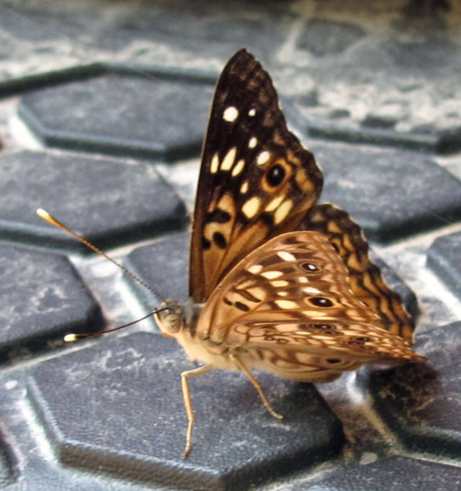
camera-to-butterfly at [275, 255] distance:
6.2 inches
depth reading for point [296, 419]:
6.5 inches
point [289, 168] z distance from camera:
6.5 inches
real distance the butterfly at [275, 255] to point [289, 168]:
0.5 inches
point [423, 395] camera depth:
6.6 inches
